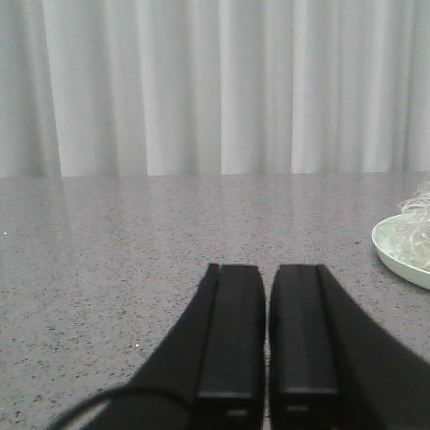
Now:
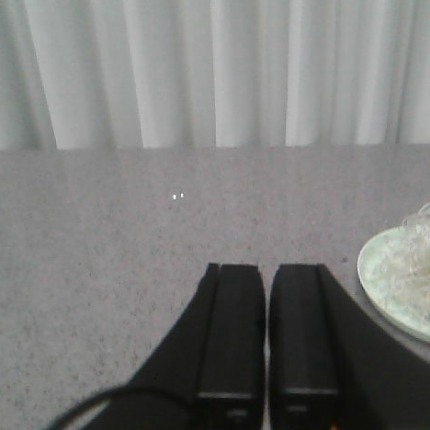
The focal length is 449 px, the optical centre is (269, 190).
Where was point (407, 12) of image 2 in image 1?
[403, 41]
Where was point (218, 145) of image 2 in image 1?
[223, 174]
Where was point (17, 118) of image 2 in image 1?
[26, 148]
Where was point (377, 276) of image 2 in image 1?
[393, 239]
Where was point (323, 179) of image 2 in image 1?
[331, 191]
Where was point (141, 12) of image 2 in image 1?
[153, 41]
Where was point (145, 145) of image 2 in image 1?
[150, 174]
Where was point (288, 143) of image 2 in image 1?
[293, 171]
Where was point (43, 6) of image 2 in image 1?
[63, 37]
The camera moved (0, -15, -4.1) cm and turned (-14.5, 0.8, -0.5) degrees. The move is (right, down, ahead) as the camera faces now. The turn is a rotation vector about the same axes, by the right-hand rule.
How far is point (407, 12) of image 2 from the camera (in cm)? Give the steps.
Same point in image 1: (403, 41)
Lens distortion: small
With the camera's turn undone = (403, 41) rotated by (14.5, -0.8, 0.5) degrees = (415, -98)
Shift in y = -98 - 12 = -110 px
Pixels from centre = -98 - 190 = -288 px
Depth = (focal length × move down - pixels from centre × move ahead) / shift = (449 × (-15) - (-288) × (-4.1)) / (-110) = (-6735 - 1180.8) / (-110) = -7915.8 / (-110) = 72.0 cm
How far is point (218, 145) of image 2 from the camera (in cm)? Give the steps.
Same point in image 1: (223, 174)
Lens distortion: small
With the camera's turn undone = (223, 174) rotated by (14.5, -0.8, 0.5) degrees = (215, 56)
Shift in y = 56 - 145 = -89 px
Pixels from centre = 56 - 190 = -134 px
Depth = (focal length × move down - pixels from centre × move ahead) / shift = (449 × (-15) - (-134) × (-4.1)) / (-89) = (-6735 - 549.4) / (-89) = -7284.4 / (-89) = 81.8 cm
